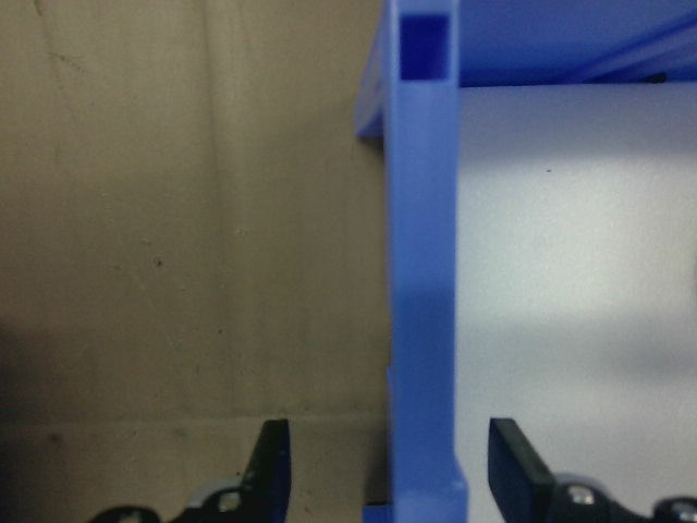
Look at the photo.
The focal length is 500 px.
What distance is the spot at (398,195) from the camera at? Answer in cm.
8.9 cm
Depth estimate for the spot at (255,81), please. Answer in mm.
212 mm
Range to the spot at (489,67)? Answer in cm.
18.0 cm
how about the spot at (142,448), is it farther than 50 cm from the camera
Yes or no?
No
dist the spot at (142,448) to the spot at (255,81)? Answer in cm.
17.8 cm
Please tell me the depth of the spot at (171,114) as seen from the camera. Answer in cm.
21.3 cm
